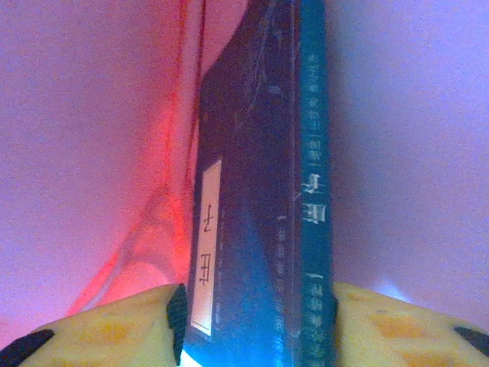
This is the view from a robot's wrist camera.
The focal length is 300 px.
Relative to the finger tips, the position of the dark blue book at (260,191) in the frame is higher.
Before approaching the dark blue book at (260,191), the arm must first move 0.3cm right and 2.3cm up.
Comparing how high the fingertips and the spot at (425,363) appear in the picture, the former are higher.
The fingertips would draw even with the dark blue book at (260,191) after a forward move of 2.6cm.
